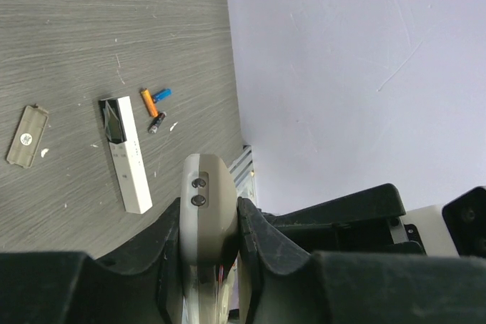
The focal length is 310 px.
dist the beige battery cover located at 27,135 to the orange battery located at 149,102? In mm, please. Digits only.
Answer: 181
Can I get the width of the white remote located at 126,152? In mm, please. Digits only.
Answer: 36
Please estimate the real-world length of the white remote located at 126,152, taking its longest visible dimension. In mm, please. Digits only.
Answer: 152
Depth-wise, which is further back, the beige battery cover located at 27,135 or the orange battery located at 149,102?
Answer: orange battery
